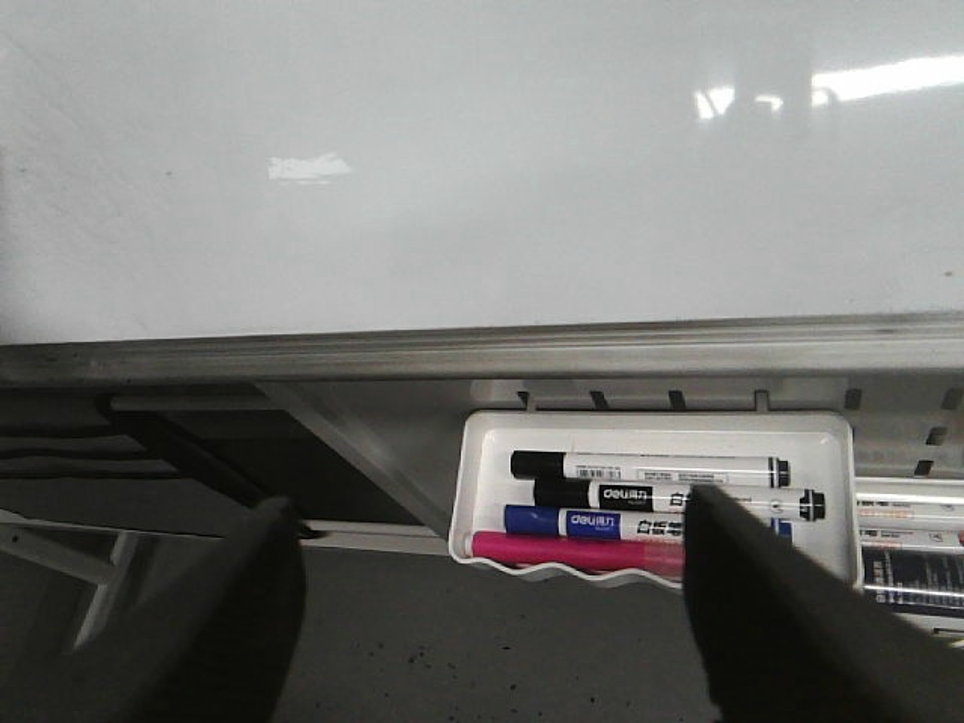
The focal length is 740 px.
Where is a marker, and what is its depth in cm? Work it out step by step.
Pixel: (564, 466)
Edge pixels: (511, 465), (788, 472)
Size in the image = sqrt((788 - 511)^2 + (472 - 465)^2) = 277 px
True size ≈ 14.4 cm
Distance from the camera = focal length * true size / size in the image = 740 * 14.4 / 277 = 38.5 cm
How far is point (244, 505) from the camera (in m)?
0.651
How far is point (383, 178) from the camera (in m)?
0.264
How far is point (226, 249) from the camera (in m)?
0.296
